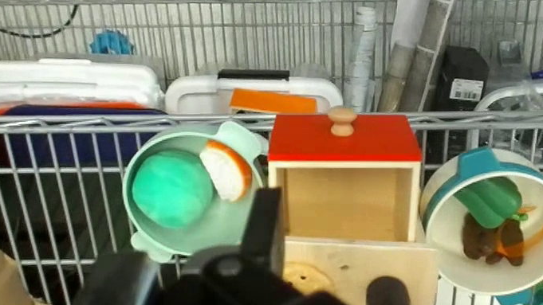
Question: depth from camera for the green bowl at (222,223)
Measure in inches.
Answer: 21.5 inches

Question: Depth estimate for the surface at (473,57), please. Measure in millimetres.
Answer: 982 millimetres

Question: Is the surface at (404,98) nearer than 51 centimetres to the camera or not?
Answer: no

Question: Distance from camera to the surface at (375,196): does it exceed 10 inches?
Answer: yes

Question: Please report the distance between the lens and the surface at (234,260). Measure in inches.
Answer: 4.6 inches

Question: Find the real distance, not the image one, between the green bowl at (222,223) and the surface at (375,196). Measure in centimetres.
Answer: 14.3 centimetres

